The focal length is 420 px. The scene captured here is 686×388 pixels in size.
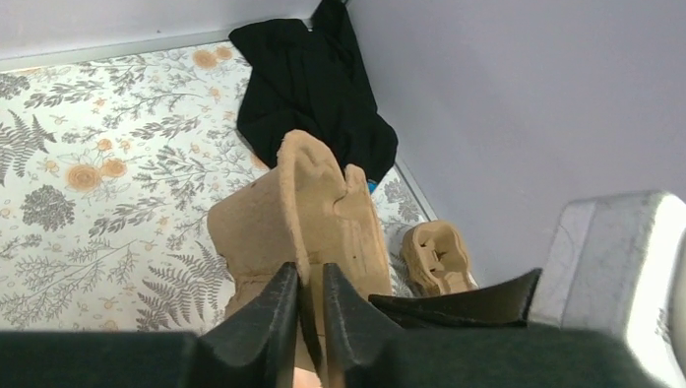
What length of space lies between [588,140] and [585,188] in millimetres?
75

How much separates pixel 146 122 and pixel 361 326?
24.79 inches

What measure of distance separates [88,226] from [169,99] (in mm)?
238

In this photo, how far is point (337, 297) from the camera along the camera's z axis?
10.8cm

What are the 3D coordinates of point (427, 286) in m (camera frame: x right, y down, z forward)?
(0.134, 0.148, 0.679)

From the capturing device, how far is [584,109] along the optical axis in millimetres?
626

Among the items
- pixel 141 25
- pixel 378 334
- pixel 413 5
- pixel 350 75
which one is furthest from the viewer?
pixel 350 75

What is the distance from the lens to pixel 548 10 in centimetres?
61.9

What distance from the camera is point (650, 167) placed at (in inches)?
23.28

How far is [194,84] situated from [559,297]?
691mm

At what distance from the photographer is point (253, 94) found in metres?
0.730

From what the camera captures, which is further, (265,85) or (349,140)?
(265,85)

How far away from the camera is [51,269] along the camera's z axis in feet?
1.598

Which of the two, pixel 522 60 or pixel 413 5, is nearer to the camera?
pixel 522 60

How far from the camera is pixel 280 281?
0.121 m

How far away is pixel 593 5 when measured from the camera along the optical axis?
58.0 cm

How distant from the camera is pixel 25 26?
54.1cm

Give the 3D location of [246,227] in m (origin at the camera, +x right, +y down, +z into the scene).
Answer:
(-0.040, 0.014, 0.172)

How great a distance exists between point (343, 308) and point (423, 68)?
2.490 ft

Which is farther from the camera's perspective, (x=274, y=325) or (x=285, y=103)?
(x=285, y=103)

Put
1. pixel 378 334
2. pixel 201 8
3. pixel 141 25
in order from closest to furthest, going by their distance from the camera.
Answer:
pixel 378 334 < pixel 141 25 < pixel 201 8

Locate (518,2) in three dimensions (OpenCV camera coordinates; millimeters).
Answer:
(255, -280, 643)

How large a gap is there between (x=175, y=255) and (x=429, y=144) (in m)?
0.517
